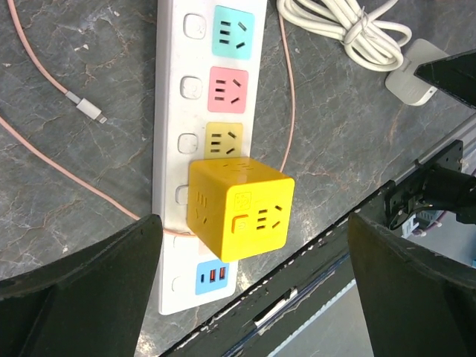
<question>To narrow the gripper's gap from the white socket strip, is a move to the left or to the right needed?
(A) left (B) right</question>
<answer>A</answer>
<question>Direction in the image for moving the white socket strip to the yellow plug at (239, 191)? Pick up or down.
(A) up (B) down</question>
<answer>B</answer>
